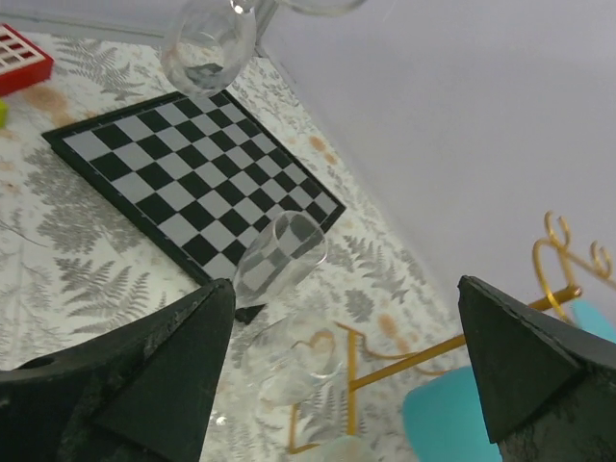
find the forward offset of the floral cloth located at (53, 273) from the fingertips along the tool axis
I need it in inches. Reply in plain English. 6.0 inches or so.
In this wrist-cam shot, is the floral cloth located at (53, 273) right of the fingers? No
